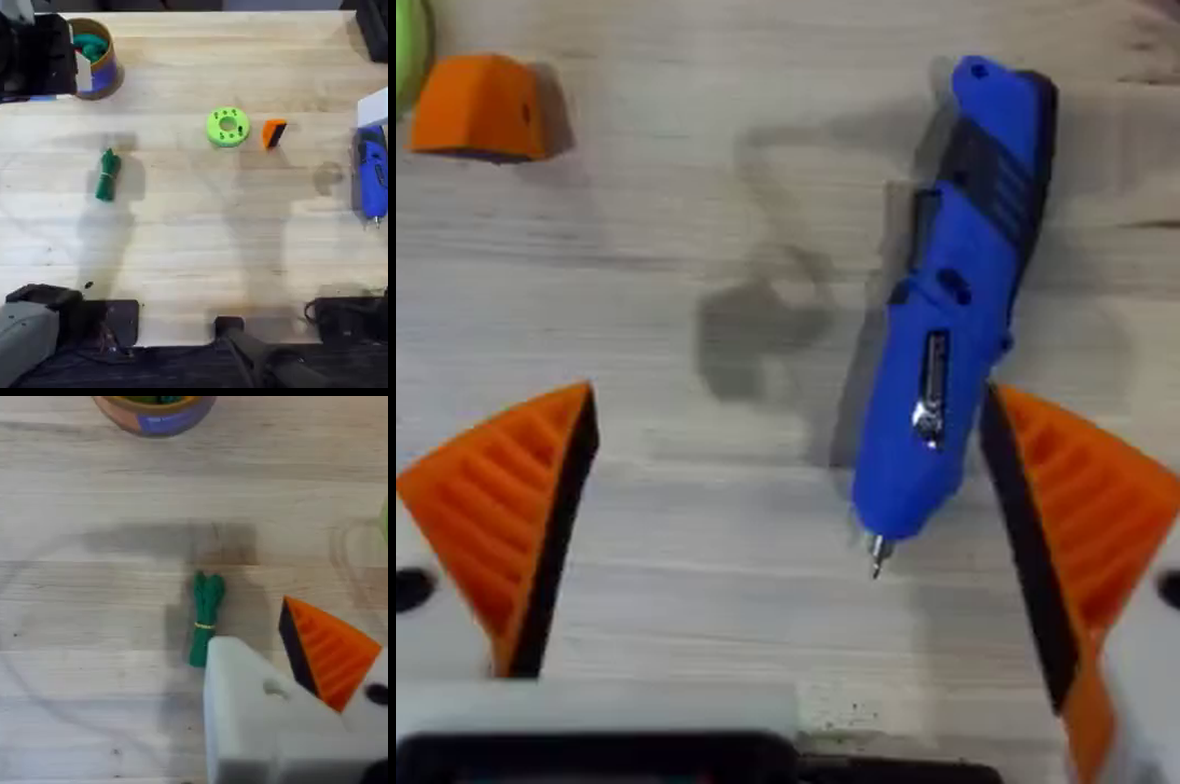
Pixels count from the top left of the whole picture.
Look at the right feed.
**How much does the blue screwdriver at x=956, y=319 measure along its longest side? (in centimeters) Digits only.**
20.0

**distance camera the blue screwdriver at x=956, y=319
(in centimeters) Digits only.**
33.0

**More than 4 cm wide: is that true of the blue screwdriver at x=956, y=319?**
Yes.

